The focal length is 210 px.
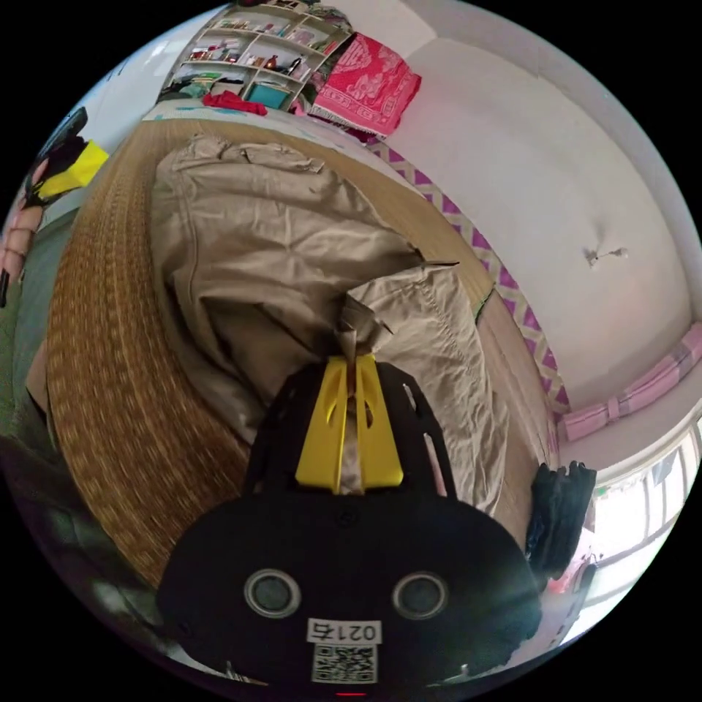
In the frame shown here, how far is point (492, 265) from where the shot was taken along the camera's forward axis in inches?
73.09

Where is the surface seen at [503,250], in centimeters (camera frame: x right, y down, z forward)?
(160.7, -117.8, 173.3)

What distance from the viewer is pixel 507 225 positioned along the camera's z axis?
5.256 ft

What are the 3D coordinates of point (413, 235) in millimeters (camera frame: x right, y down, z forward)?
(261, -546, 808)

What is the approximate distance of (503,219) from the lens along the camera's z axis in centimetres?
159.7

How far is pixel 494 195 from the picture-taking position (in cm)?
153.0

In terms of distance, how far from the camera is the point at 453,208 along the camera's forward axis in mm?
1849

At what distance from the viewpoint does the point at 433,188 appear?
186.1cm

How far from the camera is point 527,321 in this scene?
1806 mm

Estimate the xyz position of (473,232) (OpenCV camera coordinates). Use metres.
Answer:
(1.317, -1.402, 1.844)

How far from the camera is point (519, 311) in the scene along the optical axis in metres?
1.829

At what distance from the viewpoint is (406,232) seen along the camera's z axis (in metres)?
0.781
